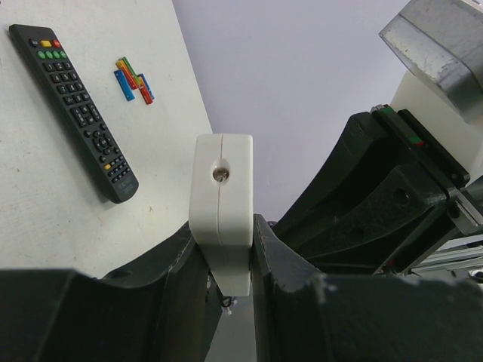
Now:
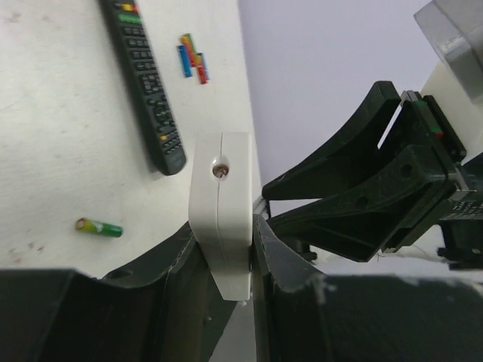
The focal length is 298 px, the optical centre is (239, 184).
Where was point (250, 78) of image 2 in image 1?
[201, 88]
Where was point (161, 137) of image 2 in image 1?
[105, 166]
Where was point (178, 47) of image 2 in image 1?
[114, 73]
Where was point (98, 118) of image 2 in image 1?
[31, 160]
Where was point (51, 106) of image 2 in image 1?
out of view
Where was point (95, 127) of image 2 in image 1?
[29, 170]
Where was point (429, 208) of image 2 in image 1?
moved
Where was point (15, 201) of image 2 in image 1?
out of view
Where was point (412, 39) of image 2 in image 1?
[348, 30]
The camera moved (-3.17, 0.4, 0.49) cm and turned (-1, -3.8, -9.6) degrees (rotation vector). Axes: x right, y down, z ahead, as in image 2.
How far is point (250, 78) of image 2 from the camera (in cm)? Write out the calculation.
In image 1: (201, 88)
Lens distortion: small
Corrected for the turn = (201, 88) rotated by (1, 3.8, 9.6) degrees = (238, 79)
Parallax in x = 238 - 250 = -12 px
Pixels from centre = 238 - 239 = -1 px
Depth = (focal length * move right - pixels from centre * move ahead) / parallax = (298 * (-3.17) - (-1) * 0.49) / (-12) = (-944.66 - (-0.49)) / (-12) = -944.17 / (-12) = 78.7 cm
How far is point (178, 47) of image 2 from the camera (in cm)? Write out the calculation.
In image 1: (114, 73)
Lens distortion: small
Corrected for the turn = (114, 73) rotated by (1, 3.8, 9.6) degrees = (156, 52)
Parallax in x = 156 - 178 = -22 px
Pixels from centre = 156 - 239 = -83 px
Depth = (focal length * move right - pixels from centre * move ahead) / parallax = (298 * (-3.17) - (-83) * 0.49) / (-22) = (-944.66 - (-40.67)) / (-22) = -903.99 / (-22) = 41.1 cm
